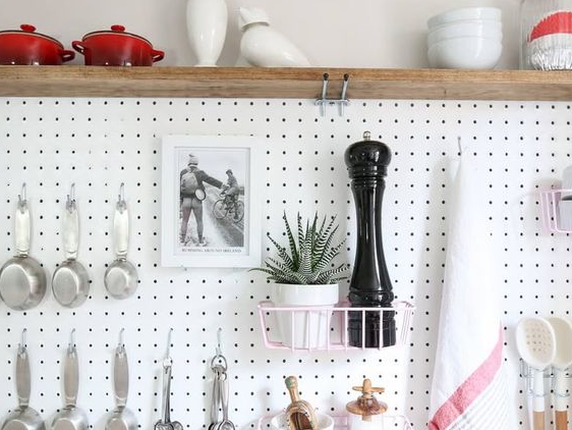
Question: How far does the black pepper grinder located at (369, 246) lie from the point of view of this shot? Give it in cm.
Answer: 96.4 cm.

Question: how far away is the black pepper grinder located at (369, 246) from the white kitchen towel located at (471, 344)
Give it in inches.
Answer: 8.3 in.

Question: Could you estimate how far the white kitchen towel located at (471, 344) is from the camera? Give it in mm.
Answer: 976 mm.

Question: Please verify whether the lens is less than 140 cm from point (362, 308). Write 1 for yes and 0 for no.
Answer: 1

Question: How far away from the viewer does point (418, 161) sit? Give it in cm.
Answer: 103.5 cm.

